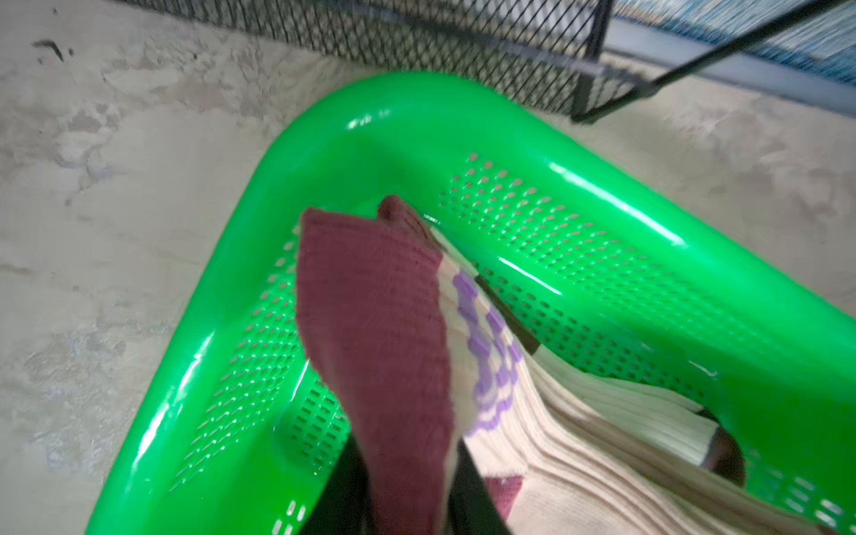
What's the along-axis gap between the gripper tips and the green basket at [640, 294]? Depth-wise, along the approach, the green basket lies in front of the fingers by 7.5 centimetres.
left or right of the jaws: the green basket Relative to the gripper, the green basket is on the right.
